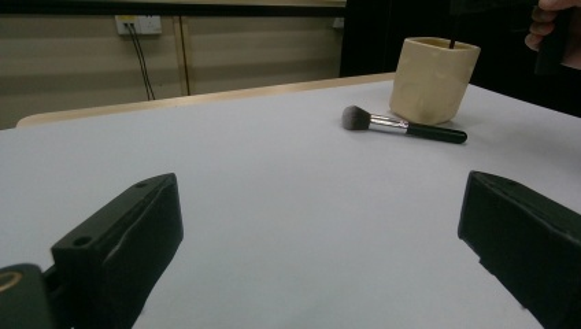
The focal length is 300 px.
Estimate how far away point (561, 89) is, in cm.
81.0
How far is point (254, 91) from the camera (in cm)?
56.8
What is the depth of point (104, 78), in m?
1.286
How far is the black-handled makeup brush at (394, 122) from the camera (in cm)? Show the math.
Actual span ≈ 15.9 cm
Endpoints: (343, 116), (463, 132)
Apparent span = √((463 − 343)² + (132 − 116)²) = 121 px
Depth = focal length × actual span ÷ apparent span = 300 × 15.9 ÷ 121 = 39.4 cm
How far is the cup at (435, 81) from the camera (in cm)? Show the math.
Actual span ≈ 9.4 cm
Endpoints: (397, 72), (465, 89)
Apparent span = √((465 − 397)² + (89 − 72)²) = 70 px
Depth = focal length × actual span ÷ apparent span = 300 × 9.4 ÷ 70 = 40.3 cm
